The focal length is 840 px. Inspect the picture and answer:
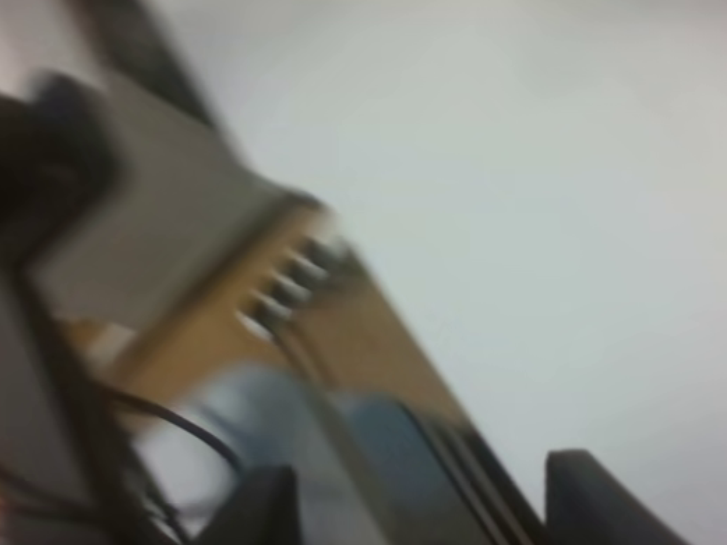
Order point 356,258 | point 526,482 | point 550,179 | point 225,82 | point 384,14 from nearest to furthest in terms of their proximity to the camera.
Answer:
point 526,482, point 550,179, point 356,258, point 384,14, point 225,82

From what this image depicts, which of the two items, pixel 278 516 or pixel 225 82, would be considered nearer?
pixel 278 516

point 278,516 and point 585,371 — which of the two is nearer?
point 278,516

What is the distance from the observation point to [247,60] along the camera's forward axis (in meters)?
0.508

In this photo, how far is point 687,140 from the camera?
13.90 inches

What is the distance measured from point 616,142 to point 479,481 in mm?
159

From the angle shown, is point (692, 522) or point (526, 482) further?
point (526, 482)

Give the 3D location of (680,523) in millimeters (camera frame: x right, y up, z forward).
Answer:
(117, -93, 310)

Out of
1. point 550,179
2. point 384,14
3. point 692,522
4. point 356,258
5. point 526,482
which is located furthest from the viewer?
point 384,14

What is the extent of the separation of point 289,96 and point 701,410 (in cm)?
28.1

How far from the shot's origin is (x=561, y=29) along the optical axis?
400mm

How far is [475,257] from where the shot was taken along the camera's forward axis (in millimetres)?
386

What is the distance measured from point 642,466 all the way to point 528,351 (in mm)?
65

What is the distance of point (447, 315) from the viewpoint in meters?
0.384

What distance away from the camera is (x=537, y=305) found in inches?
14.26

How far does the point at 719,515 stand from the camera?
1.001ft

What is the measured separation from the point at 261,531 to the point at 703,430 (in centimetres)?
26.3

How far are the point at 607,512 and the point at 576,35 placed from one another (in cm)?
33.7

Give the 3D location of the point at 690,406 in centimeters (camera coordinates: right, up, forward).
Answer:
(12.5, -5.1, 32.0)

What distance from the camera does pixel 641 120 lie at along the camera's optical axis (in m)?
0.366

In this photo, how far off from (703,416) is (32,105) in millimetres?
401

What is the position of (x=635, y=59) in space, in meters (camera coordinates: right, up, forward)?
(0.121, 0.095, 0.376)

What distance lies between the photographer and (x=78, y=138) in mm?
492
